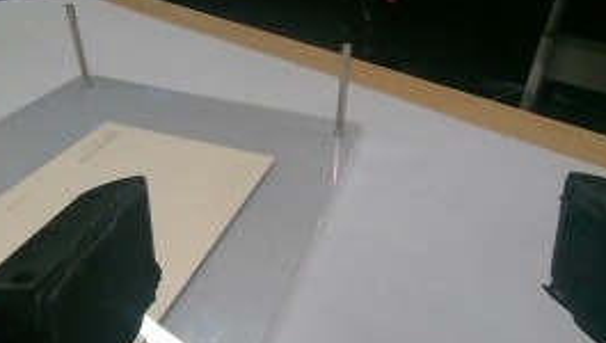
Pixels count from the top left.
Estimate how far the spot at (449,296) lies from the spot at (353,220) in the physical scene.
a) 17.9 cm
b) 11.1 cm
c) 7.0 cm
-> c
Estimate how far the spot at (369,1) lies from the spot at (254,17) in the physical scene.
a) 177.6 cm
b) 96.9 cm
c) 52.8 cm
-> c
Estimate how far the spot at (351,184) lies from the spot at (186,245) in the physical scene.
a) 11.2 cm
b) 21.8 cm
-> a
